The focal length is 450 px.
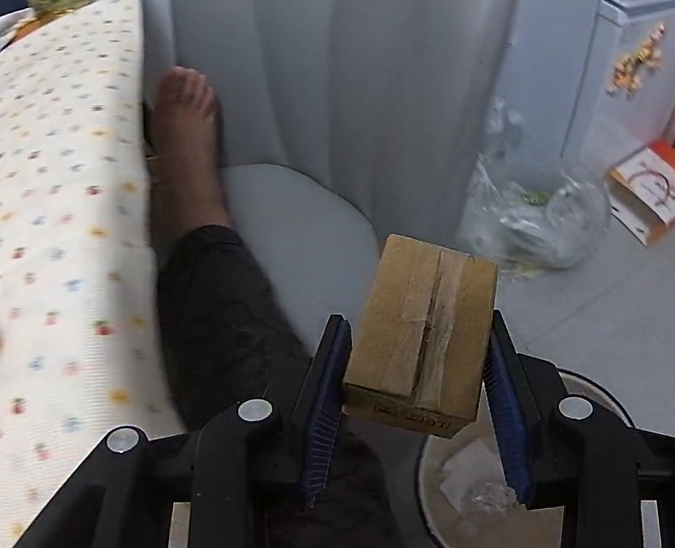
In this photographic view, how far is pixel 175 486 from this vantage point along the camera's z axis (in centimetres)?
7.5

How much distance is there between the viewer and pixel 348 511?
27.6cm

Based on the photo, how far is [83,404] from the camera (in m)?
0.154

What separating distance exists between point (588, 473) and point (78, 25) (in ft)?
1.712

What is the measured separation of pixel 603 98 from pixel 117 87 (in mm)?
851

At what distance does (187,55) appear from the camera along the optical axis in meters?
0.533

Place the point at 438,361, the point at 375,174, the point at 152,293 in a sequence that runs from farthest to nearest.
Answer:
the point at 375,174 → the point at 152,293 → the point at 438,361

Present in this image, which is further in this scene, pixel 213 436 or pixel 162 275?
pixel 162 275

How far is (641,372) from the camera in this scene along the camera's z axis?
79.6cm

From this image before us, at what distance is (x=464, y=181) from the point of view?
1.088 feet

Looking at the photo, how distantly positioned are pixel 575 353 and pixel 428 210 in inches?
27.06

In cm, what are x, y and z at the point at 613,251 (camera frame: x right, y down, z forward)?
(67.4, -4.0, 96.2)

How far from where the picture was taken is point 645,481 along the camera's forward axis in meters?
0.060

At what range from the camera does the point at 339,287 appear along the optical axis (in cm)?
51.2

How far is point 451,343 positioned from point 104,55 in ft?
1.222

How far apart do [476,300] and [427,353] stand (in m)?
0.019

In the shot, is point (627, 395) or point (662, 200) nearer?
point (627, 395)

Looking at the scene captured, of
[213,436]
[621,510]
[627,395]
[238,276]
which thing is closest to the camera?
[621,510]

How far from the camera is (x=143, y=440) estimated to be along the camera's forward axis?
0.077 m

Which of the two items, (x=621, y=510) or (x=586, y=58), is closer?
(x=621, y=510)

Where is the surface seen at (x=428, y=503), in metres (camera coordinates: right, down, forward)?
(0.080, 0.230, 0.399)

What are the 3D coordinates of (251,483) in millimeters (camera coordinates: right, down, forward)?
(-15, 36, 70)

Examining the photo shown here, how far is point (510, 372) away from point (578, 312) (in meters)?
0.946
